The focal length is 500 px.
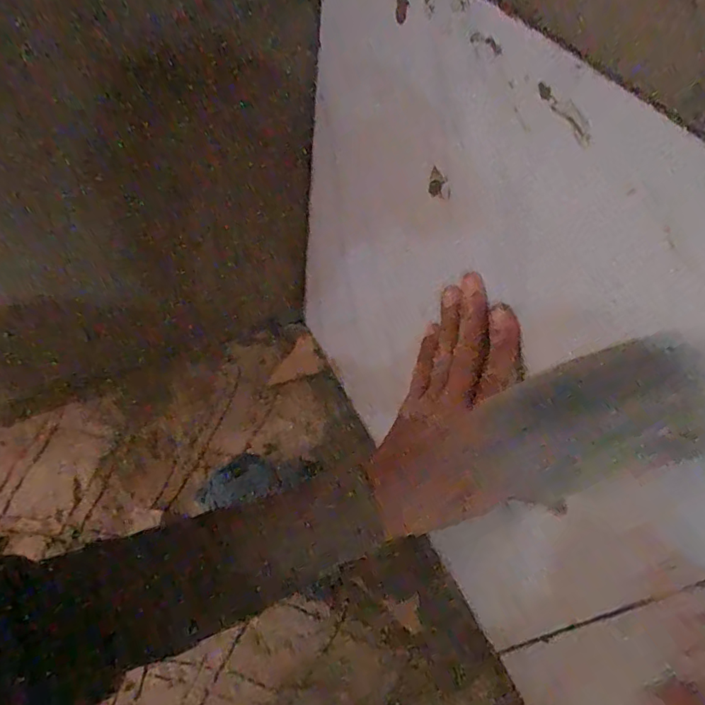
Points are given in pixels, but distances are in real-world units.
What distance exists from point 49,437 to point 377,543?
435 millimetres

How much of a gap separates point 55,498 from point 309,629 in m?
0.342

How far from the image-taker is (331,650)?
20.34 inches

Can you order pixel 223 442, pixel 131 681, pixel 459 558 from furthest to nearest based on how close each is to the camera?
pixel 223 442 → pixel 459 558 → pixel 131 681

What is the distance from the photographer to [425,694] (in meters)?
0.498

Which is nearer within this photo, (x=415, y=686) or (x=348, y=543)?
(x=415, y=686)

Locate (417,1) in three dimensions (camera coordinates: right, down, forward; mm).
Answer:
(42, -230, 325)

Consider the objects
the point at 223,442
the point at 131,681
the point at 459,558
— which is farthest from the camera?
the point at 223,442

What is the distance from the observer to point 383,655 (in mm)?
515

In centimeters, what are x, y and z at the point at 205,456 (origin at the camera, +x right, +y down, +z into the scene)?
(-19.0, 13.5, 64.7)

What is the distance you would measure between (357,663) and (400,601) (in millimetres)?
74

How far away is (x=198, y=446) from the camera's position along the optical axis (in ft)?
2.145

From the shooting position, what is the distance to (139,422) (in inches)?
26.10

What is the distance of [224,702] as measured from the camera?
48.7 centimetres

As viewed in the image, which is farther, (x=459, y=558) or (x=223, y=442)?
(x=223, y=442)

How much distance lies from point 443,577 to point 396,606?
0.062m

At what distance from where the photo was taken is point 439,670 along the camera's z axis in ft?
1.678

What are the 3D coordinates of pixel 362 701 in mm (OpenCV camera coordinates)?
(10, 346, 494)

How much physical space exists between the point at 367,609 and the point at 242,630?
0.437 ft

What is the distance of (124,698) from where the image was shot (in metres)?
0.474

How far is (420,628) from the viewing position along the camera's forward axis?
0.530 metres

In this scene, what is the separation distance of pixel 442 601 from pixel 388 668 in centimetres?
8.7

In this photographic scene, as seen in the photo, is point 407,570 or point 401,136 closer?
point 401,136
